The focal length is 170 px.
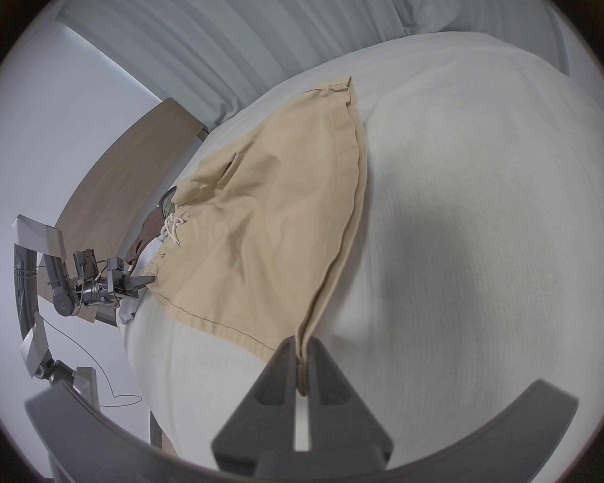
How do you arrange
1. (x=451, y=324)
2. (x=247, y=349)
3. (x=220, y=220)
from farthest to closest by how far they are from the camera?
1. (x=220, y=220)
2. (x=247, y=349)
3. (x=451, y=324)

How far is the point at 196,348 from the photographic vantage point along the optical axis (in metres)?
0.15

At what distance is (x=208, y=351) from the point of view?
144mm

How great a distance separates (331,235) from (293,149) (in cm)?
8.7

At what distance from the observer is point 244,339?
0.12 metres

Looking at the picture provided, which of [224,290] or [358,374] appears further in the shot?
[224,290]

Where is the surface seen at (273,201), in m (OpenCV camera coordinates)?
(-0.026, -0.036, 0.155)

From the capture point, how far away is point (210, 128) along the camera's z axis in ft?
3.64

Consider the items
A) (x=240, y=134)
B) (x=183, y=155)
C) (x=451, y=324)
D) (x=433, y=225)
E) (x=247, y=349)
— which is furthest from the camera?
(x=183, y=155)

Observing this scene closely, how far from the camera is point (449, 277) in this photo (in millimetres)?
75

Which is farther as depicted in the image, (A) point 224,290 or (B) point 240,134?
(B) point 240,134

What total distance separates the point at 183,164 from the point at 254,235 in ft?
4.13

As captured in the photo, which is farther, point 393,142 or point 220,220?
point 220,220

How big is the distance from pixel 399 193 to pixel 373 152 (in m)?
0.06

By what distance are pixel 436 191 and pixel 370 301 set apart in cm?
8.6

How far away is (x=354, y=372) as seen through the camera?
8.0cm

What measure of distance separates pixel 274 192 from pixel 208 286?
0.11 m

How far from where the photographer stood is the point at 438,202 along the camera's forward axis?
9.3cm

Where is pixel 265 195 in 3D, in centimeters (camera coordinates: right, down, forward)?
(-3.8, -4.8, 17.4)

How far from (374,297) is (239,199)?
7.16 inches

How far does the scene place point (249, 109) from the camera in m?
0.79

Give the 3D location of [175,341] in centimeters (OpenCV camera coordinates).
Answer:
(-17.1, 13.4, 18.0)

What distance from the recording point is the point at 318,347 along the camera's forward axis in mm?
76
